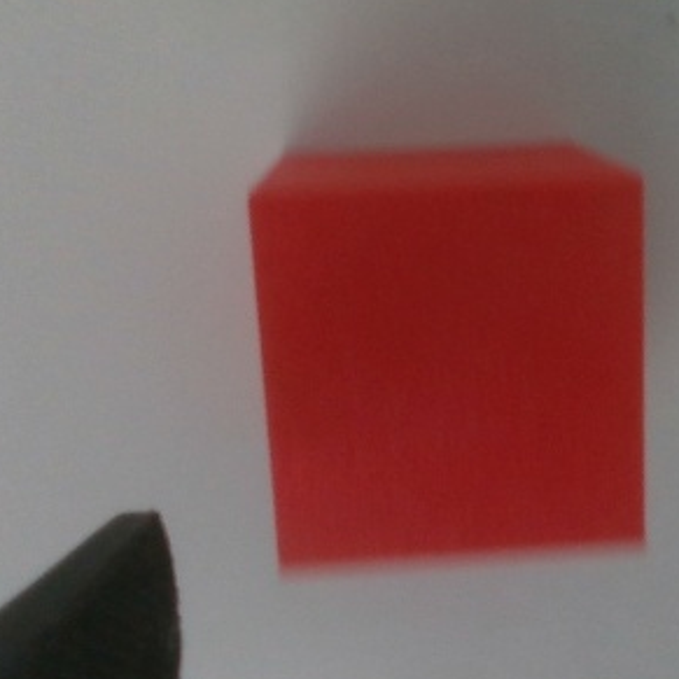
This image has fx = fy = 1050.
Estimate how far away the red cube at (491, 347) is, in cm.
13.5
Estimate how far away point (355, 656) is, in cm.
19.5
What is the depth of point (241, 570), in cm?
18.9
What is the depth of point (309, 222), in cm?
13.1
